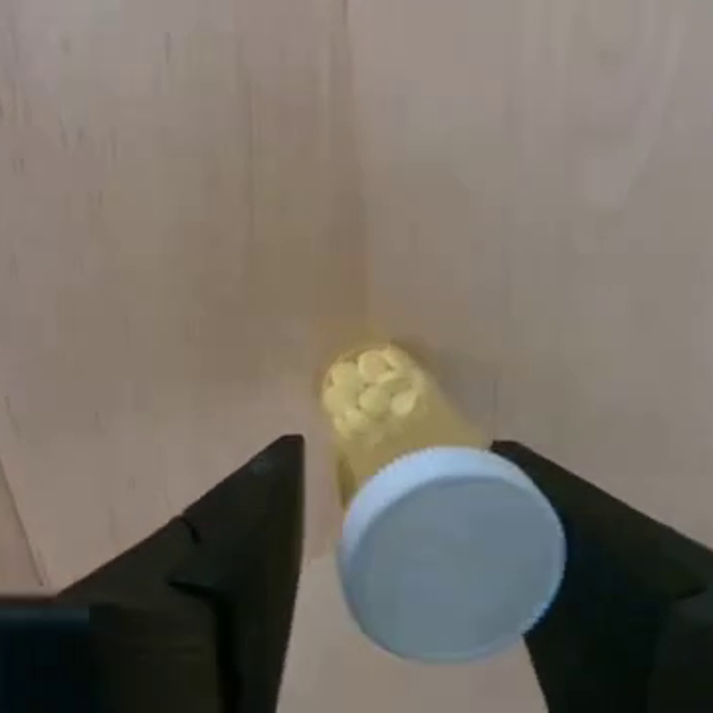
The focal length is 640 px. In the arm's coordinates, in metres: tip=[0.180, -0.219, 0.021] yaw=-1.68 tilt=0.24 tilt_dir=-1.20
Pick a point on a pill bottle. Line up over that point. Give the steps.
Pill bottle: pixel (401, 428)
Spot straight below the gripper: (406, 473)
Error right in the image ≈ 0.003 m
Error up in the image ≈ 0.003 m
Image right, in the arm's axes = (cos(yaw), sin(yaw)) = (cos(-1.68), sin(-1.68)) = (-0.109, -0.994)
Image up, in the arm's axes = (-sin(yaw), cos(yaw)) = (0.994, -0.109)
Move = error right × image right + error up × image up = 0.003 × (-0.109, -0.994) + 0.003 × (0.994, -0.109) = (0.003, -0.003) m
Target = tip + move = (0.180, -0.219) + (0.003, -0.003) = (0.183, -0.222) m
Length of the move = √(0.003² + (-0.003)²) = 0.004 m
Already lined up (within 0.02 m)? 0.004 < 0.02, so yes
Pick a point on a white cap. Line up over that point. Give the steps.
White cap: pixel (452, 551)
Spot straight below the gripper: (406, 473)
Error right in the image ≈ -0.006 m, after correcting for the viewing angle (in raw pixels, the point is right of the landing spot)
Error up in the image ≈ 0.004 m
Image right, in the arm's axes = (cos(yaw), sin(yaw)) = (cos(-1.68), sin(-1.68)) = (-0.109, -0.994)
Image up, in the arm's axes = (-sin(yaw), cos(yaw)) = (0.994, -0.109)
Move = error right × image right + error up × image up = -0.006 × (-0.109, -0.994) + 0.004 × (0.994, -0.109) = (0.005, 0.006) m
Target = tip + move = (0.180, -0.219) + (0.005, 0.006) = (0.185, -0.213) m
Length of the move = √(0.005² + 0.006²) = 0.008 m
Already lined up (within 0.02 m)? 0.008 < 0.02, so yes
